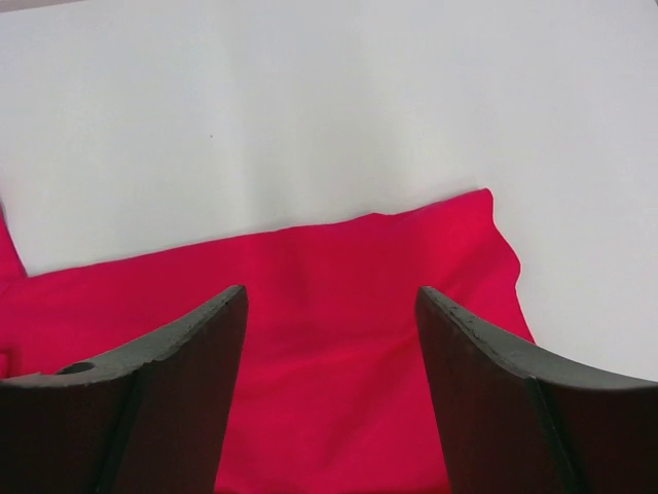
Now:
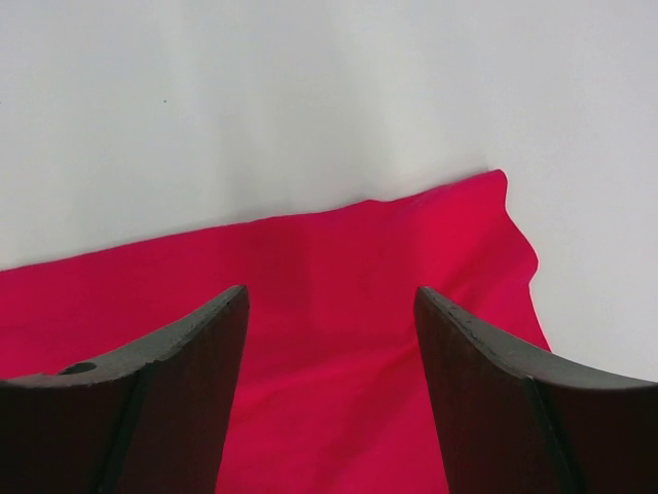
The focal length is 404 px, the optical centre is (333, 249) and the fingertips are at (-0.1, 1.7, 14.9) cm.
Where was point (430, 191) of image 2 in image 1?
[427, 207]
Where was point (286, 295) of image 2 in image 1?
[300, 292]
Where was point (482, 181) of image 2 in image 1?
[471, 198]
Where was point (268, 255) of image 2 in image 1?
[287, 259]
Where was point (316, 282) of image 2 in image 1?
[327, 281]
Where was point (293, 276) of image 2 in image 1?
[307, 276]
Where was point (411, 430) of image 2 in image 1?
[409, 410]
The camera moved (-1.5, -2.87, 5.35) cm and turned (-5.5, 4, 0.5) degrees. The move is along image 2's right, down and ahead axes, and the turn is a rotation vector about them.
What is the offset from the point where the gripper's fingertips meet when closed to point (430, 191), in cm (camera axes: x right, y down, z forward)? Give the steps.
In image 1: (427, 207)
Lens distortion: small
Corrected for the turn = (427, 207) rotated by (5.5, -4, -0.5) degrees = (398, 167)
Disparity in x = 398 - 430 = -32 px
Pixels from centre = 398 - 333 = 65 px
Depth = (focal length × move right - pixels from centre × move ahead) / disparity = (404 × (-1.5) - 65 × 5.35) / (-32) = (-606 - 347.75) / (-32) = -953.75 / (-32) = 29.8 cm
Right of the camera = (x - centre x) × depth / focal length = (430 - 333) × 29.8 / 404 = 7.2 cm
Down from the camera = (y - centre y) × depth / focal length = (191 - 249) × 29.8 / 404 = -4.3 cm
From the fingertips = (right, down, depth) - fingertips = (7.2, -4.3, 29.8) - (-0.1, 1.7, 14.9) = (7.3, -6.0, 14.9) cm
Between the fingers? no
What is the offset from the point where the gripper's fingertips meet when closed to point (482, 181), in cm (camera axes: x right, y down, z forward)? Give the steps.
In image 1: (471, 198)
Lens distortion: small
Corrected for the turn = (471, 198) rotated by (5.5, -4, -0.5) degrees = (442, 158)
Disparity in x = 442 - 482 = -40 px
Pixels from centre = 442 - 333 = 109 px
Depth = (focal length × move right - pixels from centre × move ahead) / disparity = (404 × (-1.5) - 109 × 5.35) / (-40) = (-606 - 583.15) / (-40) = -1189.15 / (-40) = 29.7 cm
Right of the camera = (x - centre x) × depth / focal length = (482 - 333) × 29.7 / 404 = 11.0 cm
Down from the camera = (y - centre y) × depth / focal length = (181 - 249) × 29.7 / 404 = -5.0 cm
From the fingertips = (right, down, depth) - fingertips = (11.0, -5.0, 29.7) - (-0.1, 1.7, 14.9) = (11.1, -6.7, 14.8) cm
Between the fingers? no
